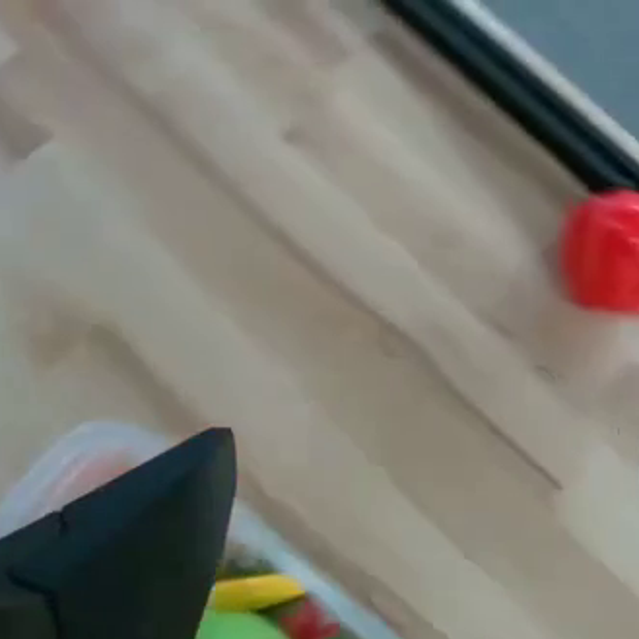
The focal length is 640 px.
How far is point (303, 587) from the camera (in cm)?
23.8
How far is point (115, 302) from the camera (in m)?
0.32
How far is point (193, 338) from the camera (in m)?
0.32
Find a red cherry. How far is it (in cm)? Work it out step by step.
Location: (628, 241)
Edge pixels: (627, 191), (627, 311)
Span in the image = 311 − 191 = 120 px
True span ≈ 5.5 cm
Distance = focal length × true span ÷ span in the image = 640 × 5.5 ÷ 120 = 29.3 cm
